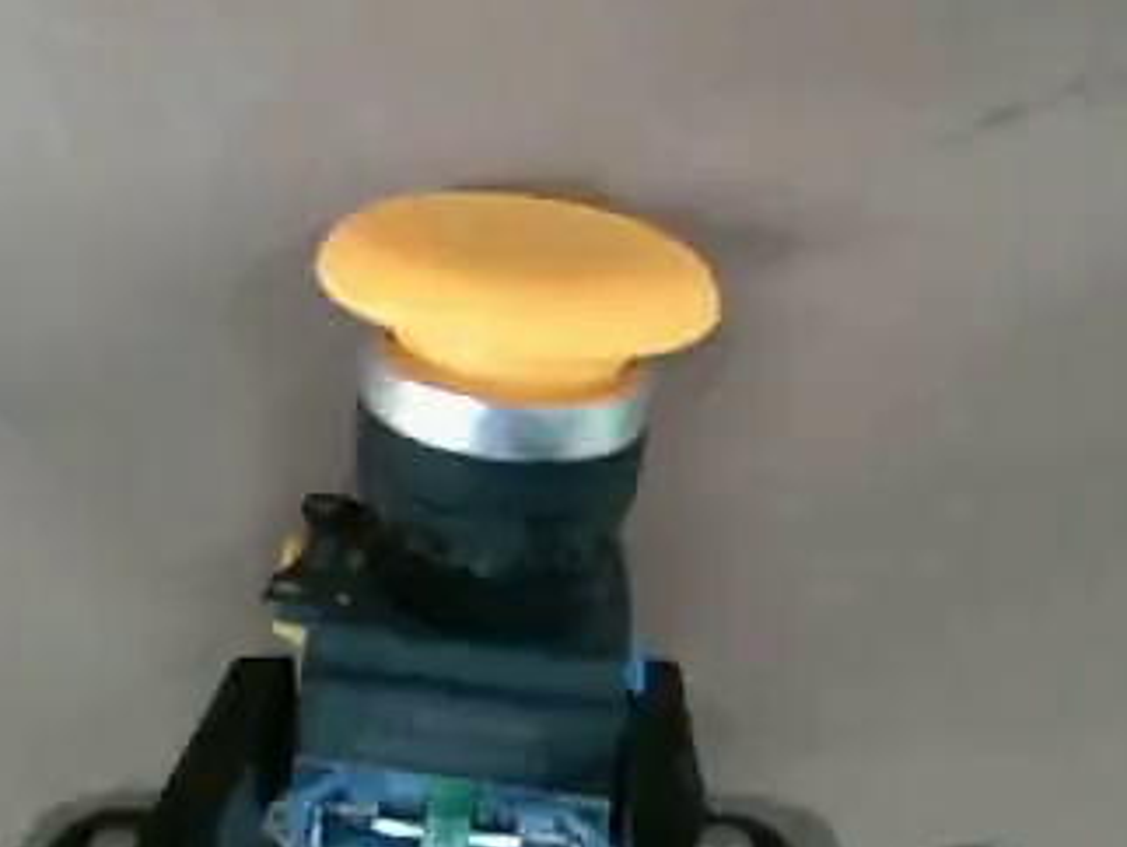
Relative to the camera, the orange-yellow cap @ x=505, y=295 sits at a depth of 0.121 m.
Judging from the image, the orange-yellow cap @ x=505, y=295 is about 0.035 m long.
